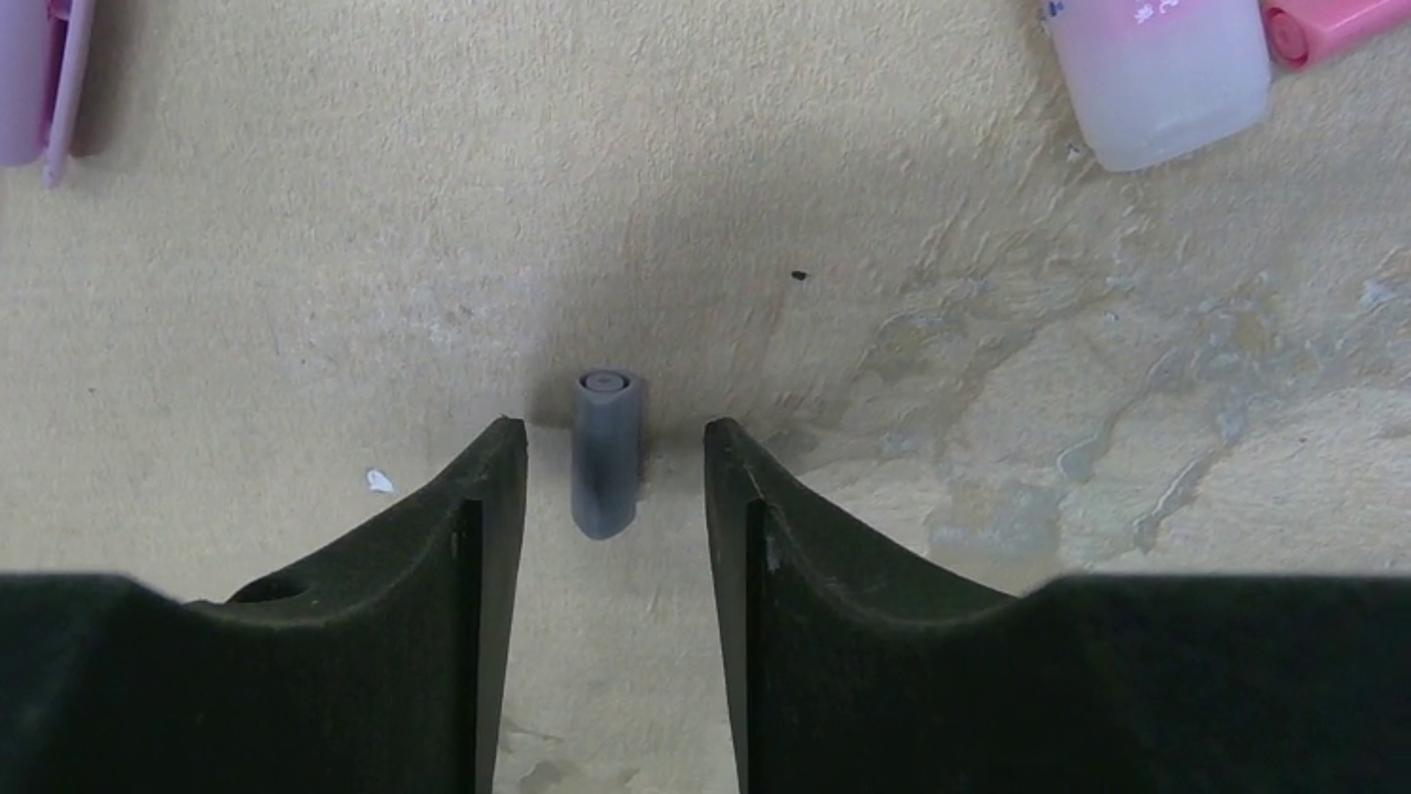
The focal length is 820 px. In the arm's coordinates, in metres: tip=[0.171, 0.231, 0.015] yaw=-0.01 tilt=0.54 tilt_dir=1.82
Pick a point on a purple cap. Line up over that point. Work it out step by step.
Purple cap: at (14, 12)
Going straight down, the gripper lands at: (614, 437)
Gap right in the picture ≈ -0.085 m
Gap up in the picture ≈ 0.073 m
Picture right, in the arm's axes = (cos(yaw), sin(yaw)) = (cos(-0.01), sin(-0.01)) = (1.000, -0.010)
Picture up, in the arm's axes = (-sin(yaw), cos(yaw)) = (0.010, 1.000)
Move = gap right · picture right + gap up · picture up = -0.085 · (1.000, -0.010) + 0.073 · (0.010, 1.000) = (-0.084, 0.074) m
New position = tip + move = (0.171, 0.231) + (-0.084, 0.074) = (0.087, 0.305) m
Distance to move = √((-0.084)² + 0.074²) = 0.112 m
Already lined up (within 0.02 m)? 0.112 ≥ 0.02, so no
